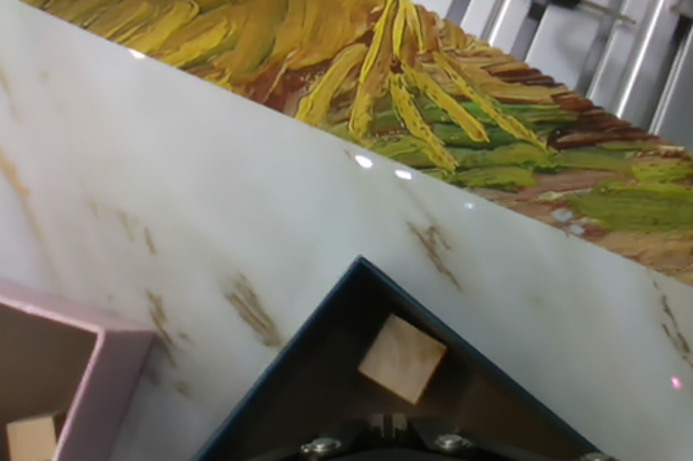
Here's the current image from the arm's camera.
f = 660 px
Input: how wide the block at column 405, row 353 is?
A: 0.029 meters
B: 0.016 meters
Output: A: 0.029 meters
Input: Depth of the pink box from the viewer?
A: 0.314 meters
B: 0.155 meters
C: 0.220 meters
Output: A: 0.314 meters
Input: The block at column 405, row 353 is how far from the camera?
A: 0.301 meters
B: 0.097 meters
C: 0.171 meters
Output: A: 0.301 meters
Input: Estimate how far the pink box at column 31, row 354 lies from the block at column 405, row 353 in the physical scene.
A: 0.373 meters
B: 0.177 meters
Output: B: 0.177 meters
